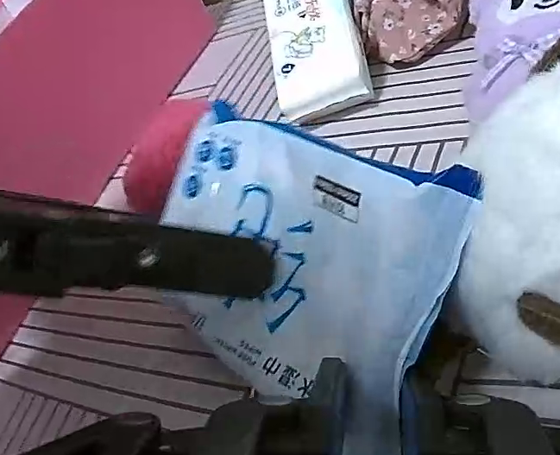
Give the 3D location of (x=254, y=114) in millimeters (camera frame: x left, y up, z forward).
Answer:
(13, 57, 324)

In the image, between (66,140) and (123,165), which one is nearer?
(66,140)

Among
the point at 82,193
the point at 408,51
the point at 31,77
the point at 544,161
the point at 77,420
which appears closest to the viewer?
the point at 544,161

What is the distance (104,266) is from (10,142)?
7.60 inches

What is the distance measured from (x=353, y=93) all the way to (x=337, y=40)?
0.027 m

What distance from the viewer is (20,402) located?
263mm

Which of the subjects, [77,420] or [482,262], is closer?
[482,262]

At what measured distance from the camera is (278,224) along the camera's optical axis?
0.175 m

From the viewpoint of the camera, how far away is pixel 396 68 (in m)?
0.287

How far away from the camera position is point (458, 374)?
16.5cm

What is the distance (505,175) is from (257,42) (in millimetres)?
285

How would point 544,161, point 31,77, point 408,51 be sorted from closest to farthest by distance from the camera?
point 544,161 < point 408,51 < point 31,77

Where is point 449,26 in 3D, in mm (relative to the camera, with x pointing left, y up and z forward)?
(-74, 90, 271)

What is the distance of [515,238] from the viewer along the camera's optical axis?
126 mm

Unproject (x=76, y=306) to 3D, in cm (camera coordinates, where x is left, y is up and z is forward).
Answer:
(9.6, -3.7, 29.0)

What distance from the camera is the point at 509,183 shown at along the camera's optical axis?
128 millimetres

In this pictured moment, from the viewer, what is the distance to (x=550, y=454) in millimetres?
81

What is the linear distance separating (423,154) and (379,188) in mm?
90

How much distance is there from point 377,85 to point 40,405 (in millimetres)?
205

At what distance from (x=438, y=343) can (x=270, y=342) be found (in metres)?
0.046

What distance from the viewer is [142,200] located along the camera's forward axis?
277mm

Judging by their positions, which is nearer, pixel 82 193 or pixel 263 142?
pixel 263 142

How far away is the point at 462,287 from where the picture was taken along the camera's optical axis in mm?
140
